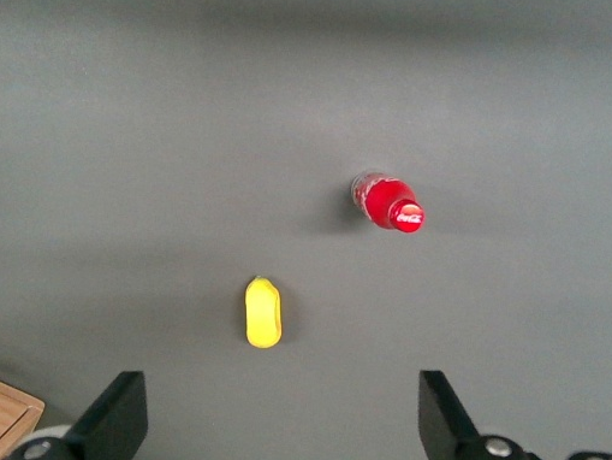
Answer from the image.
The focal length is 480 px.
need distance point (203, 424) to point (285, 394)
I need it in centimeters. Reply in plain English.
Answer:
Straight-line distance, point (203, 424) to point (285, 394): 11.8 cm.
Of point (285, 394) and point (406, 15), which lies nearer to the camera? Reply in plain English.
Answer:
In the comparison between point (285, 394) and point (406, 15), the closer to the camera is point (406, 15).
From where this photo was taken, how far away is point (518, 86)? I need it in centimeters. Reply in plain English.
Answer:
From the viewpoint of this photo, point (518, 86) is 57.9 cm away.
